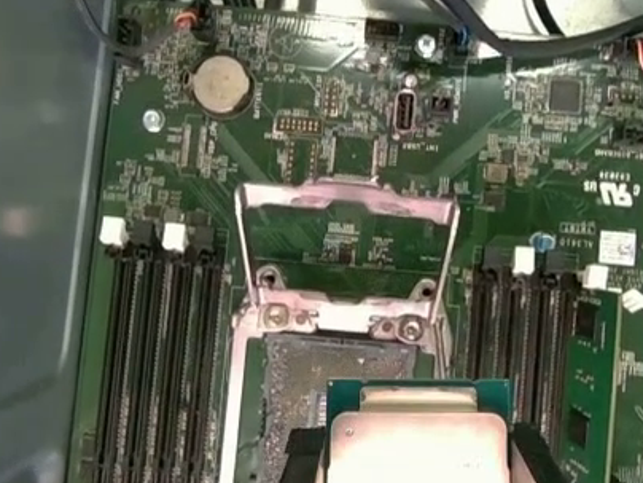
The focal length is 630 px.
[request] Distance of the spot at pixel <190, 416> from the lens? A rough figure will do. Tell me briefly.
[reply] 23 cm, roughly.
[request] What's the depth of the spot at pixel <317, 179> in this frame? A rough figure will do. Answer in a sentence.
[reply] Its depth is about 22 cm.
[request] i need the depth for the spot at pixel <503, 231>
A rough figure will do. Answer in a sentence.
[reply] I'd say 22 cm.
[request] For this image, is the spot at pixel <222, 168> less than 11 cm away from the camera?
[reply] nope
[request] Give the 3D distance separating the spot at pixel <317, 179> and the spot at pixel <190, 416>. A rough figure will do. Tell me briefly.
[reply] Roughly 9 cm in a straight line.
[request] Which of the spot at pixel <276, 407> and the spot at pixel <328, 408> is at the greater distance from the camera? Answer in a sentence.
[reply] I think the spot at pixel <276, 407>.
